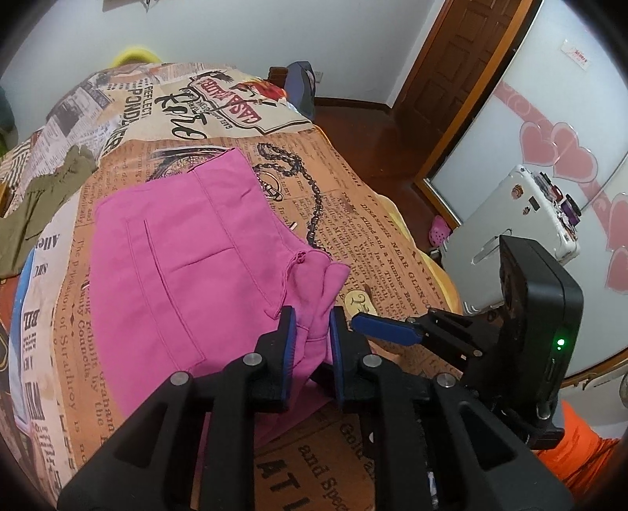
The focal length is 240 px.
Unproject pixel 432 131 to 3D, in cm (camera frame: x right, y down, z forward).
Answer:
(97.5, -101.4, 164.7)

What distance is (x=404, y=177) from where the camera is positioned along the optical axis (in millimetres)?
1430

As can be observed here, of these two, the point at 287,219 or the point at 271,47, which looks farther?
the point at 271,47

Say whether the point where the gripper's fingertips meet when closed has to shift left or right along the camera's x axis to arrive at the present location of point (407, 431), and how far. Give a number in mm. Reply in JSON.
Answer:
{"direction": "right", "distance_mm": 22}

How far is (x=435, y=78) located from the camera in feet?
4.612

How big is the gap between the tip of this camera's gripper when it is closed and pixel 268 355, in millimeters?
55

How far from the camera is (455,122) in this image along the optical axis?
3.094ft

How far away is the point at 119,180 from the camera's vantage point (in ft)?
0.677

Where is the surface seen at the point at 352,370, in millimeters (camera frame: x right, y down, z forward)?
(12, 38, 72)

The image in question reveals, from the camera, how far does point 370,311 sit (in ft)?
0.730

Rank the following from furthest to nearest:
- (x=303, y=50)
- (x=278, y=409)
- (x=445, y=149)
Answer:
1. (x=303, y=50)
2. (x=445, y=149)
3. (x=278, y=409)

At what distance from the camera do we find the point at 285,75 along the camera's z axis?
76.7 centimetres

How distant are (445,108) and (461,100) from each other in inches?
6.84

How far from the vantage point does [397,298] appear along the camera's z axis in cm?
25.1

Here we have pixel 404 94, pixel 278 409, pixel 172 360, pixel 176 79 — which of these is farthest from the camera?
pixel 404 94

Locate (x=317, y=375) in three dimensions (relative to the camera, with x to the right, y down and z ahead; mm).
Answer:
(1, 73, 132)

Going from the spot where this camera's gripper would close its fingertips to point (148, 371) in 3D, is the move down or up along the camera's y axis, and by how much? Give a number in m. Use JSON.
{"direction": "down", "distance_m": 0.025}

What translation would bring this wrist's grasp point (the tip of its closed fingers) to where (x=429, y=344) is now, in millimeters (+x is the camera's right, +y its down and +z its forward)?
(87, 34, 28)

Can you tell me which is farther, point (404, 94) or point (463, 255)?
point (404, 94)

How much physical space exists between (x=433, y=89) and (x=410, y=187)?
1.023 metres

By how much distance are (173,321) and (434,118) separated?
2.150 m

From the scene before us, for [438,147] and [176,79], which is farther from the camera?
[438,147]

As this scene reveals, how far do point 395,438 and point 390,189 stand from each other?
1391 mm

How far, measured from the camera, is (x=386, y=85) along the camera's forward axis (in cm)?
175.9

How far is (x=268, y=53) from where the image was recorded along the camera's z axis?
111.2cm

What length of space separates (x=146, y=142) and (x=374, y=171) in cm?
130.1

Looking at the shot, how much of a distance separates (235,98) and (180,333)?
0.468 metres
